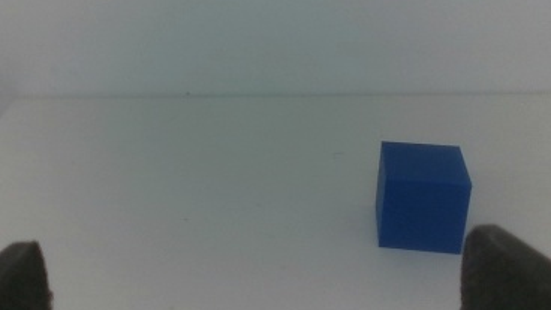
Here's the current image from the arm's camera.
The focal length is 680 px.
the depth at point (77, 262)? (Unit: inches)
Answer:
Roughly 16.7 in from the viewpoint.
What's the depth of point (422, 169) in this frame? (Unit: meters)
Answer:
It's about 0.424 m away.
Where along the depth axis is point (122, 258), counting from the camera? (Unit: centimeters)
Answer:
About 42.8 cm.
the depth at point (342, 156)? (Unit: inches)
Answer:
Roughly 21.6 in from the viewpoint.
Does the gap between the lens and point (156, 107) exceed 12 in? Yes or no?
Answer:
Yes
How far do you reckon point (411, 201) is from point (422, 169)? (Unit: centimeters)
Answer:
2.1 cm
